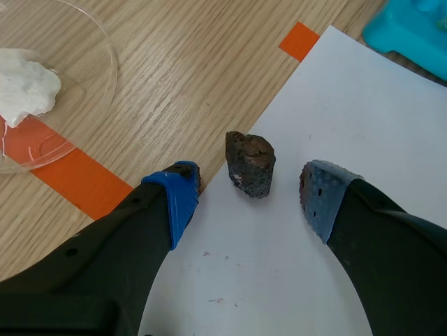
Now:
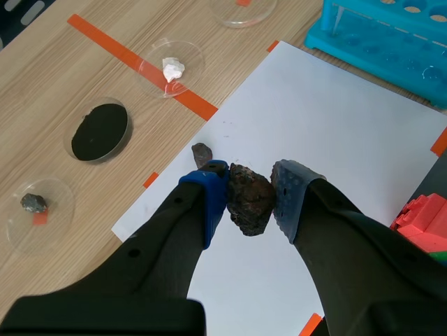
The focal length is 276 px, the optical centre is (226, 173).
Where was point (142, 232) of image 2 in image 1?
on the gripper
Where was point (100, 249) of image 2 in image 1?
out of view
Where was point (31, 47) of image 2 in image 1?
out of view
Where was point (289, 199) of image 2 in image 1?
on the gripper
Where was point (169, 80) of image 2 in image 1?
[13, 123]
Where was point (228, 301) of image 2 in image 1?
out of view
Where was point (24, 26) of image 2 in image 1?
out of view
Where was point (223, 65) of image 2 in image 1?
[172, 80]
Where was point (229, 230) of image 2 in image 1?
out of view
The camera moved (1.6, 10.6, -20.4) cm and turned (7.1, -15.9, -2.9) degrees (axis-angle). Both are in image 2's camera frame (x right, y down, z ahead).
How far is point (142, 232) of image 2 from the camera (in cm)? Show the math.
In image 1: it moves with the camera, so can't triangulate
Depth by eye ≈ 8.4 cm
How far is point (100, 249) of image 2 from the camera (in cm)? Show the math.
In image 1: out of view, so can't triangulate
Depth by eye ≈ 29.0 cm
